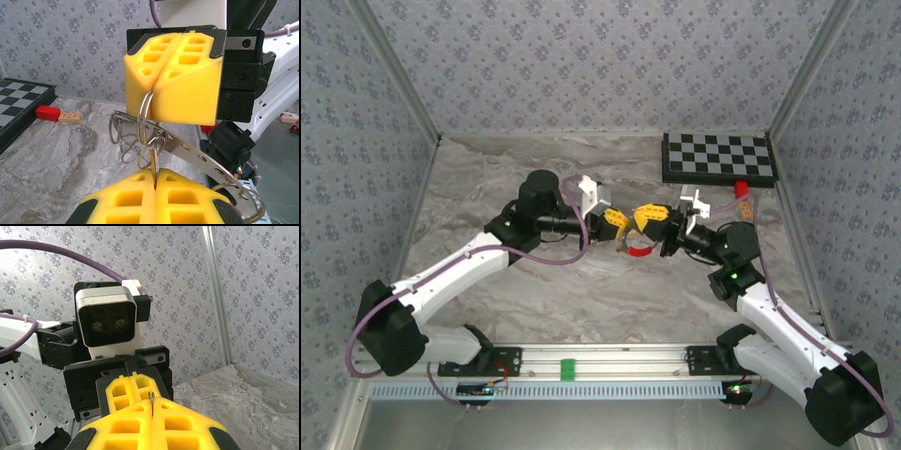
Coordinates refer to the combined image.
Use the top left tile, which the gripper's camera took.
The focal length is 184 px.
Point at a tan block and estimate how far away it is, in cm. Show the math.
Position in the image: (70, 116)
Endpoints: (58, 117), (81, 118)
Span in pixels = sqrt((81 - 58)**2 + (118 - 117)**2) = 23 px
Physical span ~ 6.4 cm
Depth = focal length * physical span / span in pixels = 184 * 6.4 / 23 = 51.2 cm
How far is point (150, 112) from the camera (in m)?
0.076
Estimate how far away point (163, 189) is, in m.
0.070
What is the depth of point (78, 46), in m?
0.625
